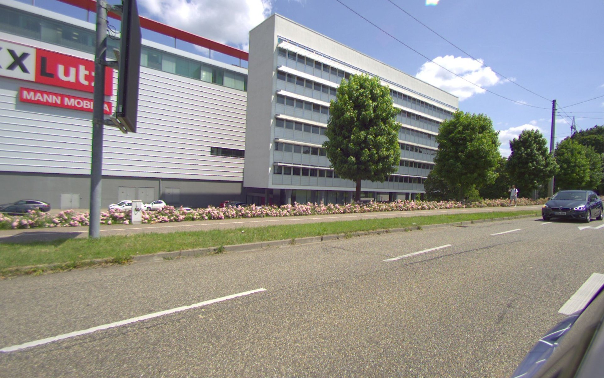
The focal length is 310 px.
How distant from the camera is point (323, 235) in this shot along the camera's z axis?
29.9ft

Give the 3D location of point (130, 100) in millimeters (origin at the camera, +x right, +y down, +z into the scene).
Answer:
(-3829, -1862, 7147)

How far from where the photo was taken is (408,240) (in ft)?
29.7

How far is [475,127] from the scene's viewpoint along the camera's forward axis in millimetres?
24886

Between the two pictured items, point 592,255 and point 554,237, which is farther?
point 554,237

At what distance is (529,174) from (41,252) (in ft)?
123

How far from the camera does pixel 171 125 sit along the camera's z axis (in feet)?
174

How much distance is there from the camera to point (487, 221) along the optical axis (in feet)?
48.1

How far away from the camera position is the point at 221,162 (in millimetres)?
58934

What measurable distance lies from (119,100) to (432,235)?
30.5ft

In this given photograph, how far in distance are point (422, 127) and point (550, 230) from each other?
61738 mm

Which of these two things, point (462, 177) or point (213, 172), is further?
point (213, 172)

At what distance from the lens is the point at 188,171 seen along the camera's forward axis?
181 ft

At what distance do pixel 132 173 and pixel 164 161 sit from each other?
536cm

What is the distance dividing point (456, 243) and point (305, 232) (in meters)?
4.17

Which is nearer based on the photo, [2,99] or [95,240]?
[95,240]

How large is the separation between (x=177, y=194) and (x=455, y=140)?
1750 inches

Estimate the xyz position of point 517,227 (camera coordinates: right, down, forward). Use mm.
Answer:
(8534, 1585, 12141)

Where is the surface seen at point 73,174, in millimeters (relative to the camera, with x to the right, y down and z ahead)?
(-32353, -1538, 45013)

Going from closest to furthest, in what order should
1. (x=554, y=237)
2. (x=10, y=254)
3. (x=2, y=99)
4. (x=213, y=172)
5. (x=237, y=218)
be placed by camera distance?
(x=10, y=254)
(x=554, y=237)
(x=237, y=218)
(x=2, y=99)
(x=213, y=172)

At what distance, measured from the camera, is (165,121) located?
5246 cm

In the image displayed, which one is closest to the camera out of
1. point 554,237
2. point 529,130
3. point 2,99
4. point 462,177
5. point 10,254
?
point 10,254

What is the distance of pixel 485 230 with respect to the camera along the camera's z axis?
11.4 meters
